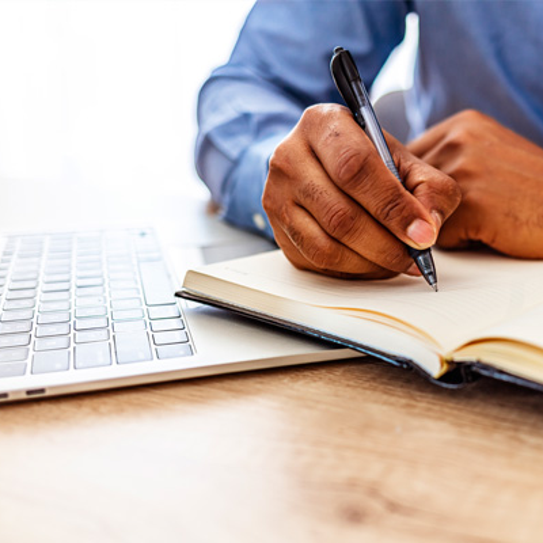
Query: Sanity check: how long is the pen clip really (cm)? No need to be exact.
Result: 4 cm
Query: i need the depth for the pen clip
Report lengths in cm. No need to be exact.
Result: 51 cm
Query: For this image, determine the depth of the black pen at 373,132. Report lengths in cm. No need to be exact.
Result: 52 cm
